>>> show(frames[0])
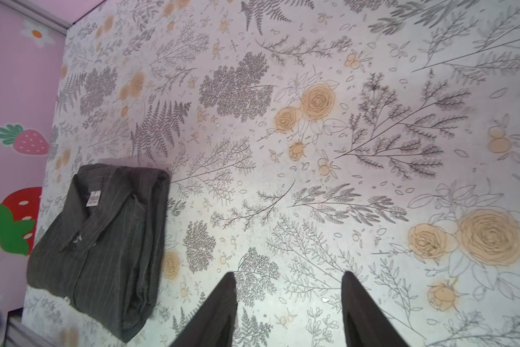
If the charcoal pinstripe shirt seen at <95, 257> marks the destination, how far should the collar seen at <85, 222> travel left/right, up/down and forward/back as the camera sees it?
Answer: right 3.0 cm / down 4.5 cm / back 1.5 cm
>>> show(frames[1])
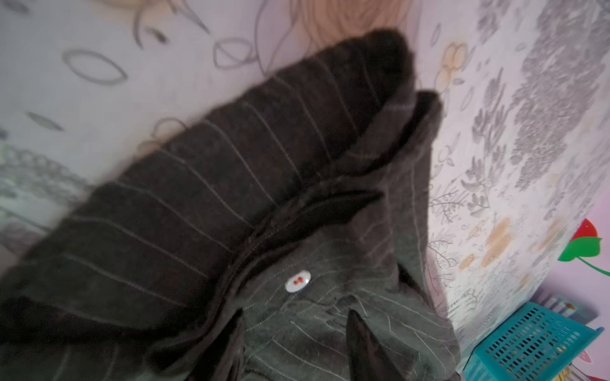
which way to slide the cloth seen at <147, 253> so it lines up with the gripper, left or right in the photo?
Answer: right
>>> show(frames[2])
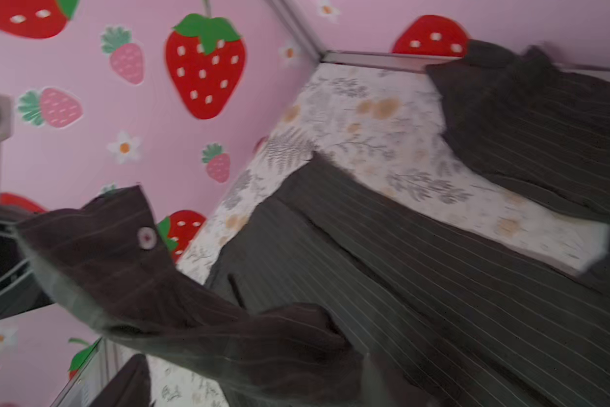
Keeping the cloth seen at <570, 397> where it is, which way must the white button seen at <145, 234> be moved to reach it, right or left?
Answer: right
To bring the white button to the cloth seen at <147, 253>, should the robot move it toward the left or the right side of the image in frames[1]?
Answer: left
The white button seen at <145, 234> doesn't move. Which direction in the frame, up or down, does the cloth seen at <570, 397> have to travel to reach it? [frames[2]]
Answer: up
